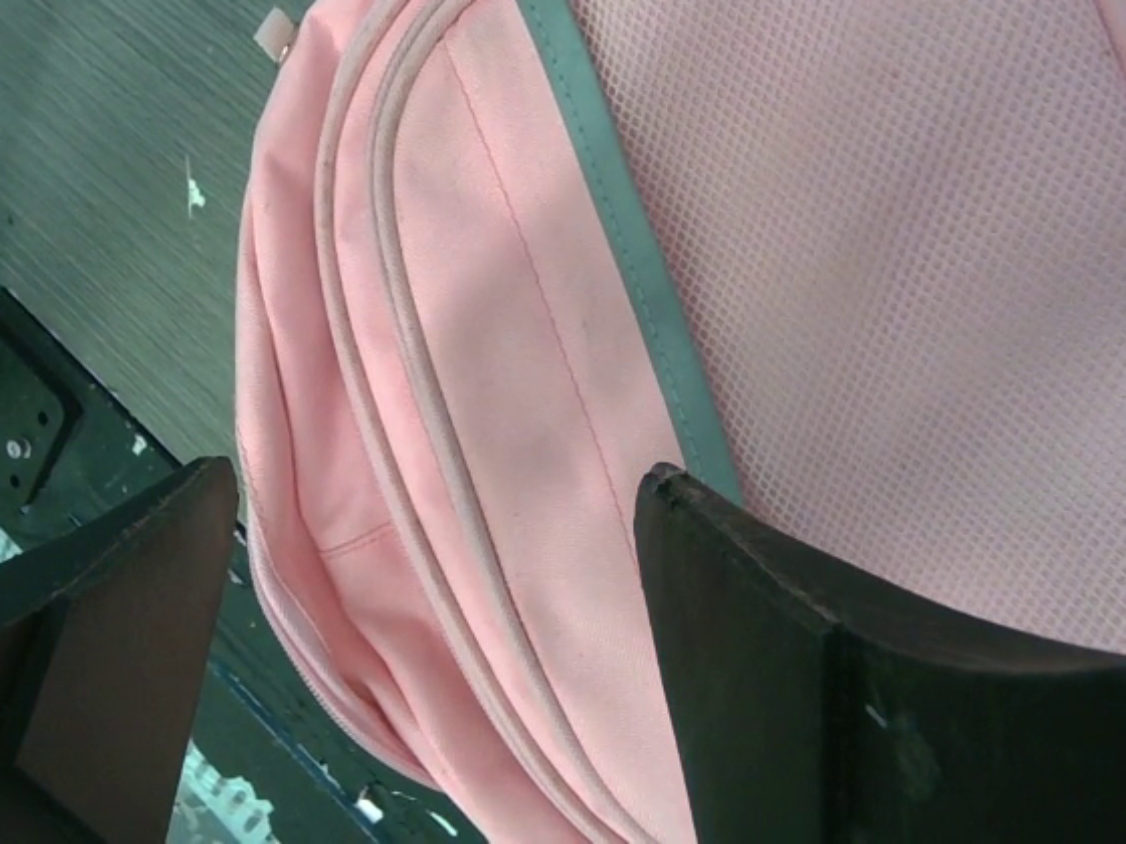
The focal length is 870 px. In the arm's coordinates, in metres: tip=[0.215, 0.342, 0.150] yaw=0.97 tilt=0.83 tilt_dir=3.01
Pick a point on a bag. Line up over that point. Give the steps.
Bag: pixel (779, 181)
Where the gripper would land: (539, 418)
Offset right in the image ≈ 0.048 m
Offset up in the image ≈ 0.051 m
Image right, in the arm's axes = (cos(yaw), sin(yaw)) = (cos(0.97), sin(0.97)) = (0.565, 0.825)
Image up, in the arm's axes = (-sin(yaw), cos(yaw)) = (-0.825, 0.565)
Move = offset right · image right + offset up · image up = 0.048 · (0.565, 0.825) + 0.051 · (-0.825, 0.565) = (-0.015, 0.068) m
Target = tip + move = (0.215, 0.342) + (-0.015, 0.068) = (0.200, 0.410) m
Distance to move = √((-0.015)² + 0.068²) = 0.070 m
Already lined up (within 0.02 m)? 0.070 ≥ 0.02, so no
